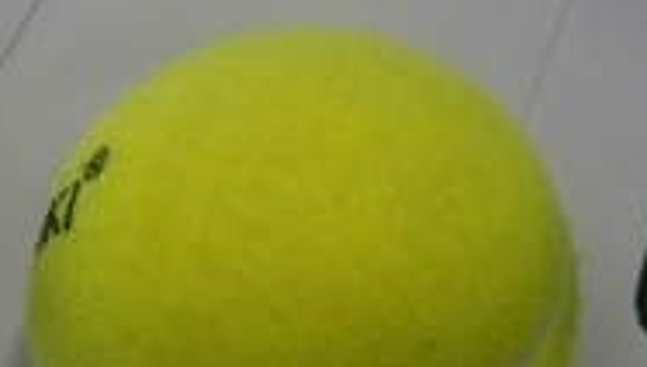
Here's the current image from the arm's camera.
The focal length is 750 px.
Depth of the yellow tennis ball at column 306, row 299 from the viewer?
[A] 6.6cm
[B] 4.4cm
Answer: [A] 6.6cm
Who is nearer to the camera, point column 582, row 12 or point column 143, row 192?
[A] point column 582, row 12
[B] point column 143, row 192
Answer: [B] point column 143, row 192
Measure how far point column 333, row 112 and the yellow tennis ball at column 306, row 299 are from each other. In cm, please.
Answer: 1.9cm.
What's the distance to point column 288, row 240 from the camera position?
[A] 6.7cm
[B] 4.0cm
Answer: [A] 6.7cm
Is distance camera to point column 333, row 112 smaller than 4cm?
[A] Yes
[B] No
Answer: [B] No
